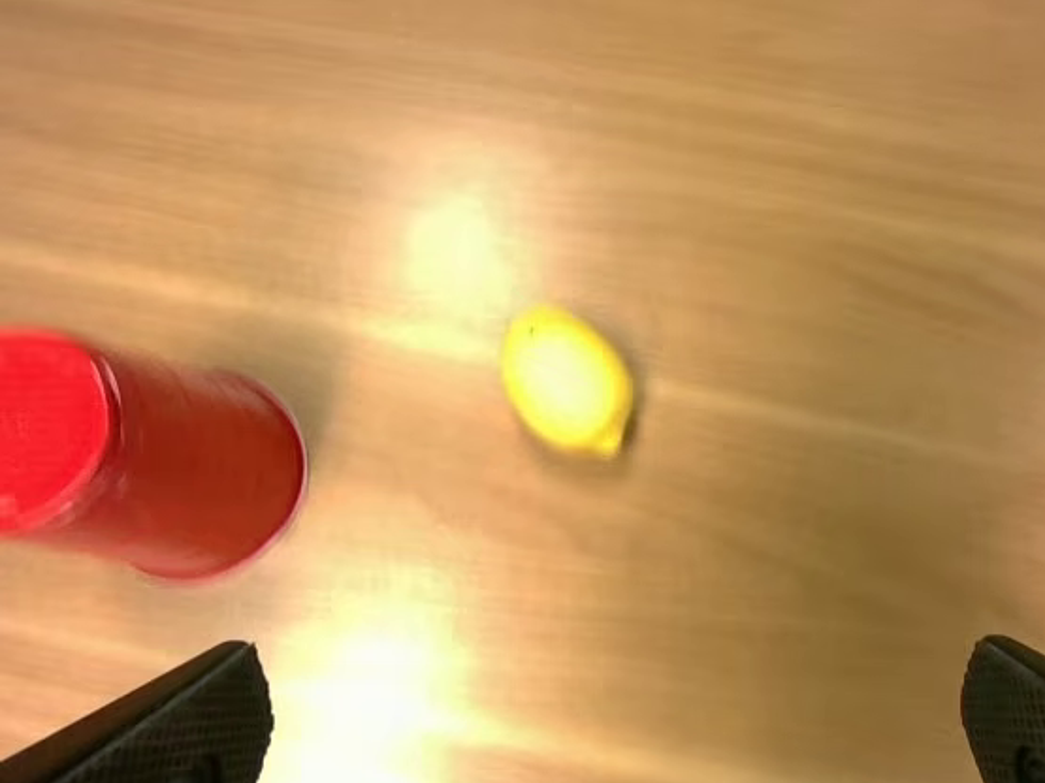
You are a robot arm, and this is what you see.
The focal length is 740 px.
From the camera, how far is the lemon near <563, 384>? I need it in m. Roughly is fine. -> about 0.30 metres
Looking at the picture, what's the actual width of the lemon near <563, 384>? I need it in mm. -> about 65 millimetres
